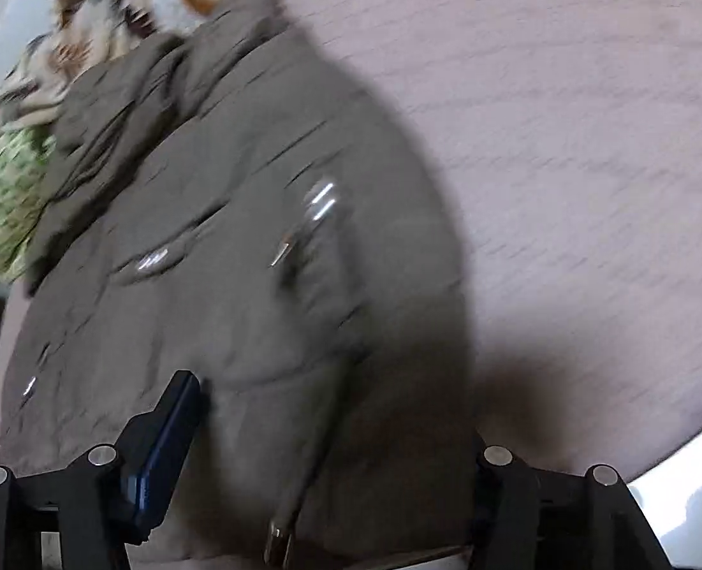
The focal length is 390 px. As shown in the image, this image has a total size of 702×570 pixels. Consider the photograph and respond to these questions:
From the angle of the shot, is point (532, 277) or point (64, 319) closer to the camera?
point (532, 277)

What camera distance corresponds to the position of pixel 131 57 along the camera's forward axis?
0.36 meters

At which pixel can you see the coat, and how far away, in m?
(239, 282), 0.143 m

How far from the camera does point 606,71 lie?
0.388ft

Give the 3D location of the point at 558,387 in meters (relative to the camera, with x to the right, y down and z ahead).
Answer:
(0.060, 0.029, 0.099)

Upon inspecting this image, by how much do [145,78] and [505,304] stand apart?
396 mm

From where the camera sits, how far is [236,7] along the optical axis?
1.040 ft

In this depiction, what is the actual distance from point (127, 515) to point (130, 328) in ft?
0.49

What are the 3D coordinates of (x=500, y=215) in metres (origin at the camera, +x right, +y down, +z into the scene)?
(0.054, -0.024, 0.131)

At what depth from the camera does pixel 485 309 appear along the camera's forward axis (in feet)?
0.41

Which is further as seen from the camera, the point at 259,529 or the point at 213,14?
the point at 213,14

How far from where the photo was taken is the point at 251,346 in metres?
0.12

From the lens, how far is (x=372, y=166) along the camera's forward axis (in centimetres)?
13.6

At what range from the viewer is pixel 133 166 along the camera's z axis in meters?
0.33

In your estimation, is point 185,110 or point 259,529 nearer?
point 259,529

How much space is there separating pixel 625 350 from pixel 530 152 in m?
0.08

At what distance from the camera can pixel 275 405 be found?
108mm

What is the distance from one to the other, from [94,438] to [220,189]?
0.487 ft
